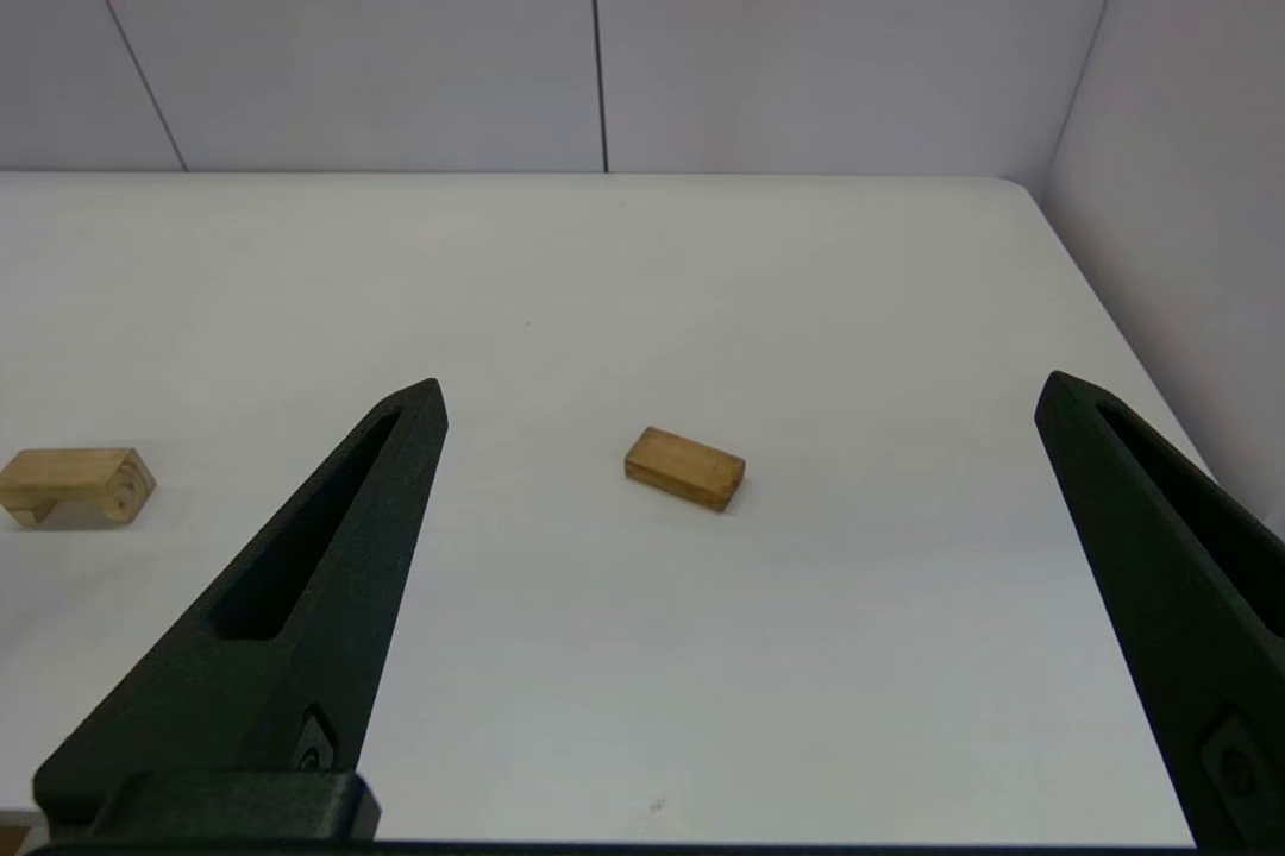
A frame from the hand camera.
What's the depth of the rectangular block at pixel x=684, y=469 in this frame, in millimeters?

435

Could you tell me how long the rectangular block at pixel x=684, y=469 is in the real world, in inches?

2.6

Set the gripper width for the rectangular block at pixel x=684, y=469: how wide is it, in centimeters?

3.4

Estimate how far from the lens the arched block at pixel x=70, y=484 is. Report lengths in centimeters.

40.9

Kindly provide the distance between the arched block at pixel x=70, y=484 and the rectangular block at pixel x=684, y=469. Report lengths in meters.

0.331

